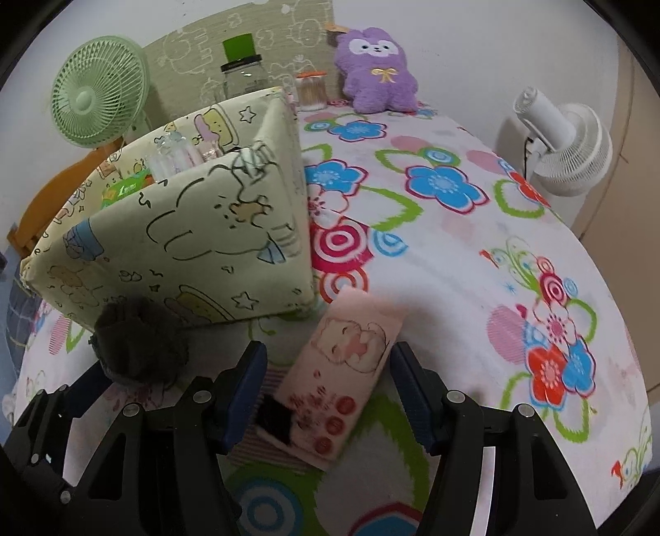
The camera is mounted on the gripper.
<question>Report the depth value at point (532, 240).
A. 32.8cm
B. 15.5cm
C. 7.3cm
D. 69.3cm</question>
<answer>B</answer>
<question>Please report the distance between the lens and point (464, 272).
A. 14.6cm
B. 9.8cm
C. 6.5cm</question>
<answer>A</answer>
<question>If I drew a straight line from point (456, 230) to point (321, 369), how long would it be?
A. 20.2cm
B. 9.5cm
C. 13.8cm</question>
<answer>C</answer>
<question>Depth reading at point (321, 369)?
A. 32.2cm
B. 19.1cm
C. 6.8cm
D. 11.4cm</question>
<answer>D</answer>
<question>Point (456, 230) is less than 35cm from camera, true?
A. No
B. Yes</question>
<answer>B</answer>
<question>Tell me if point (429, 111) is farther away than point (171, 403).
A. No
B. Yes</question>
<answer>B</answer>
